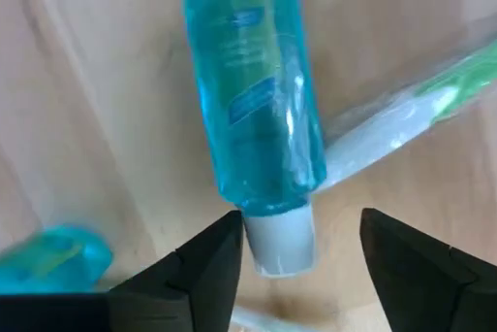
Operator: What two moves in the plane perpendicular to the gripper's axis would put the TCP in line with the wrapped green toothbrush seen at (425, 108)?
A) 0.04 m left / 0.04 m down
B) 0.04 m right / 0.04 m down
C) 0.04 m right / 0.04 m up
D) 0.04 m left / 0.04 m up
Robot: C
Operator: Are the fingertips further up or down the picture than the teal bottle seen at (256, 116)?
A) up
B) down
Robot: B
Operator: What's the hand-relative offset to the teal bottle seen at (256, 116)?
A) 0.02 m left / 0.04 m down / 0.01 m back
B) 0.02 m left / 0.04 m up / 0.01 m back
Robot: B
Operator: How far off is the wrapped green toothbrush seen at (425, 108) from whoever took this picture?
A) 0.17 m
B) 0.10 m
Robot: B
